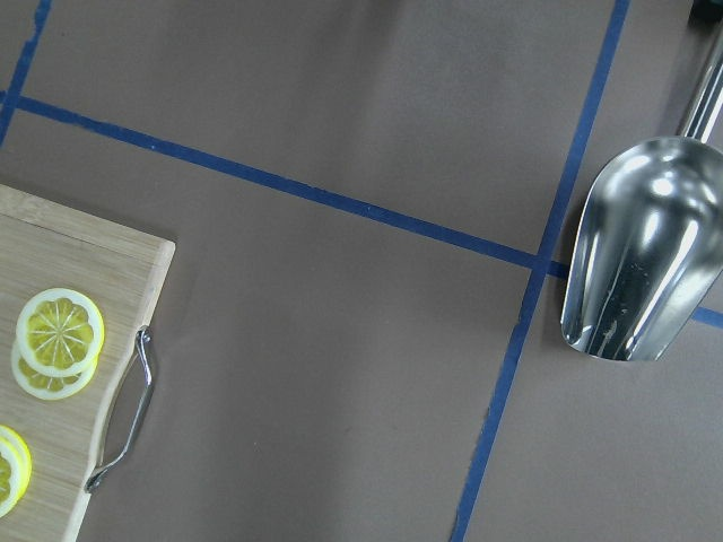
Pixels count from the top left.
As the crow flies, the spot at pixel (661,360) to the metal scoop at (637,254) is 80 mm.
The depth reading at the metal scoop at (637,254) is 338 mm.
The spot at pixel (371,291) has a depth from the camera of 368 mm.
